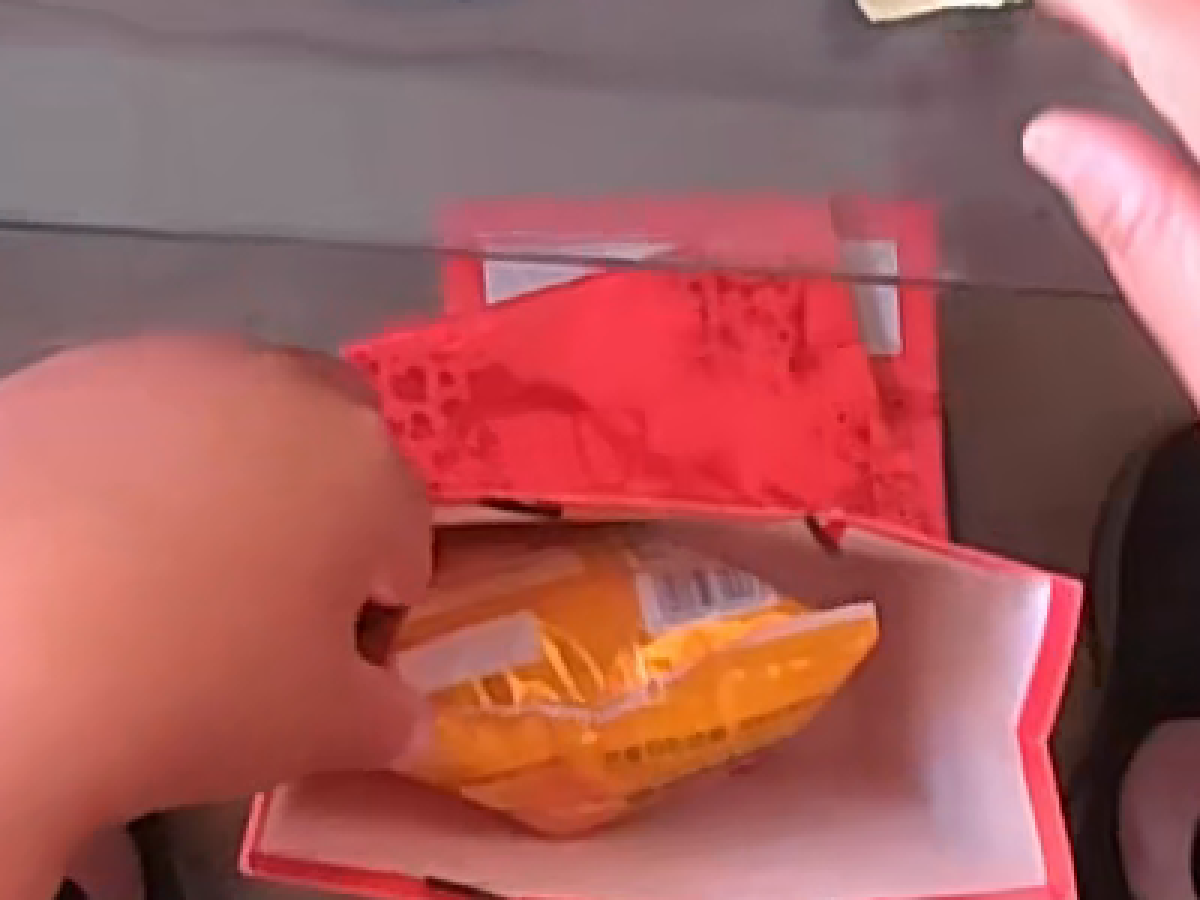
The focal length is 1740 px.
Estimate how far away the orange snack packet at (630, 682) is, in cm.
46.7
